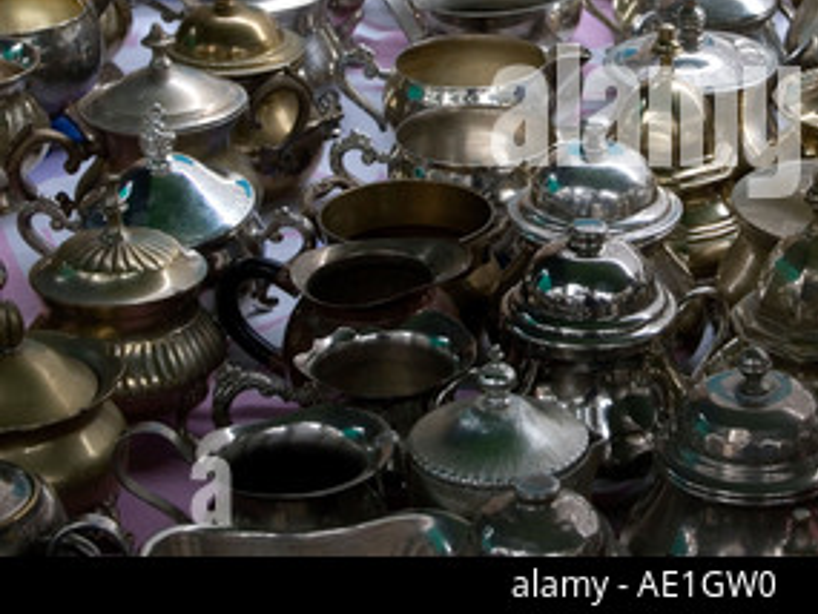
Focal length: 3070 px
1. Can the hand, opened 23 cm, get around the silver teapot located at 607,339? (yes/no)
Yes
2. Where along the depth axis is the silver teapot located at 607,339, counting from the camera? (Unit: centimeters)
157
3. Checking: how far is the pewter pot located at 282,469 from my camera right now? (Unit: centimeters)
148
